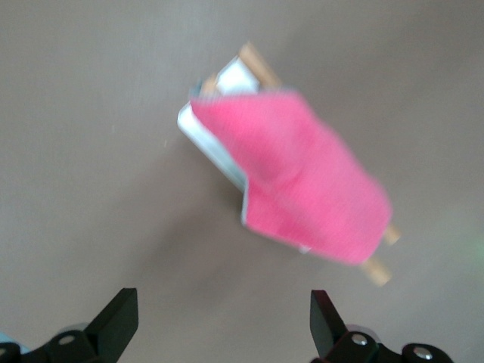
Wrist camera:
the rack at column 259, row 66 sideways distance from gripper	0.9 inches to the right
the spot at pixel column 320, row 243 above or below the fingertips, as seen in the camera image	above
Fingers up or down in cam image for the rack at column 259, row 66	up
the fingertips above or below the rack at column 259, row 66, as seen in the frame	below
